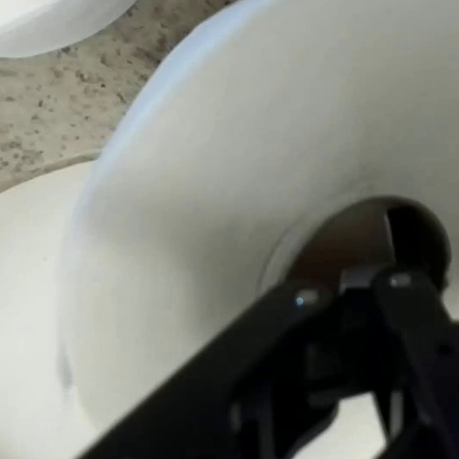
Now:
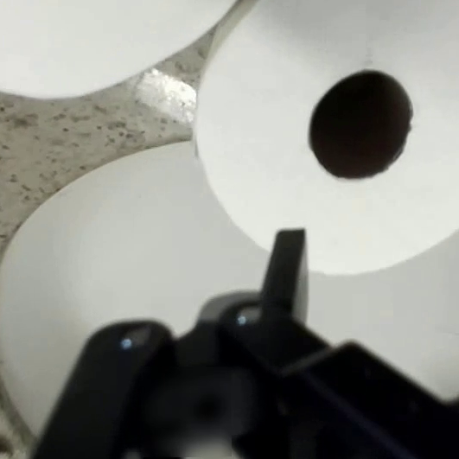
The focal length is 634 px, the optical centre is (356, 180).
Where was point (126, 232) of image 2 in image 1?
[27, 282]
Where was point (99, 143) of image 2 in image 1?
out of view
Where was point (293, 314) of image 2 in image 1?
on the gripper
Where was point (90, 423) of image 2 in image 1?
on the gripper
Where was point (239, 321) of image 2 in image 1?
on the gripper
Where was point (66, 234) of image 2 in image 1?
out of view
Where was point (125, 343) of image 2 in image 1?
on the gripper
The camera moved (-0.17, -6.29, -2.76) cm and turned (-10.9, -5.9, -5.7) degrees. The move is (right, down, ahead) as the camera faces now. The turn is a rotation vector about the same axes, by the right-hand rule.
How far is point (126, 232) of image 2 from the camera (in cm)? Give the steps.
In image 1: (27, 282)
Lens distortion: small
Corrected for the turn = (27, 282) rotated by (10.9, 5.9, 5.7) degrees = (106, 131)
Parallax in y = 131 − 232 = -101 px
Pixels from centre = 131 − 180 = -49 px
Depth = (focal length × move down − pixels from centre × move ahead) / parallax = (634 × (-6.29) − (-49) × (-2.76)) / (-101) = (-3987.86 − 135.24) / (-101) = -4123.1 / (-101) = 40.8 cm
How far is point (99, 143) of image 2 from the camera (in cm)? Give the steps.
In image 1: out of view, so can't triangulate
Depth ≈ 35.2 cm
